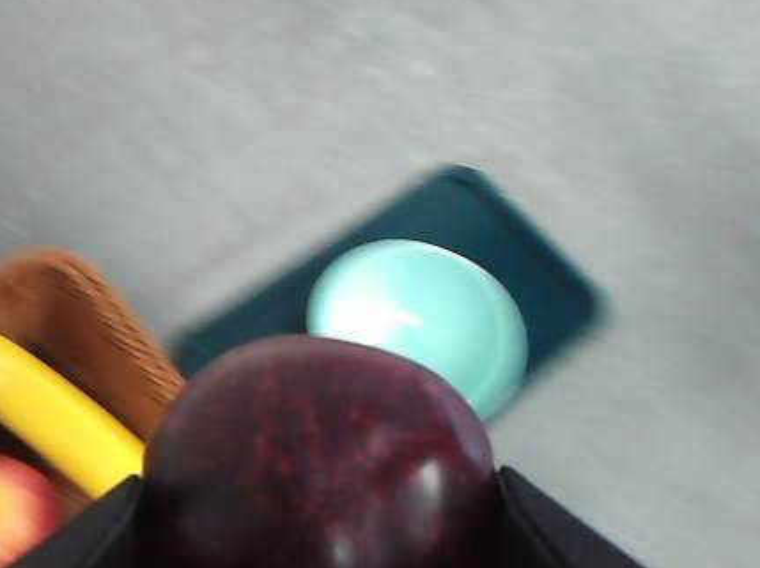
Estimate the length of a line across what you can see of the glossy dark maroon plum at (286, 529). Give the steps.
Physical size ≈ 4.9 cm
Opposite edges: (140, 529), (496, 529)
Size in pixels = 496 - 140 = 356 px
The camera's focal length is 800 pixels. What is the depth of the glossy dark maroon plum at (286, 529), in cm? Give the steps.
Distance from the camera = focal length · physical size / size in pixels = 800 · 4.9 / 356 = 11.0 cm
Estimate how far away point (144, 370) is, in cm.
44.3
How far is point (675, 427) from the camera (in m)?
0.539
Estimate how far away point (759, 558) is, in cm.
50.5
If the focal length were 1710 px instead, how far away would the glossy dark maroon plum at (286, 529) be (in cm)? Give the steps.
Distance from the camera = focal length · physical size / size in pixels = 1710 · 4.9 / 356 = 23.5 cm
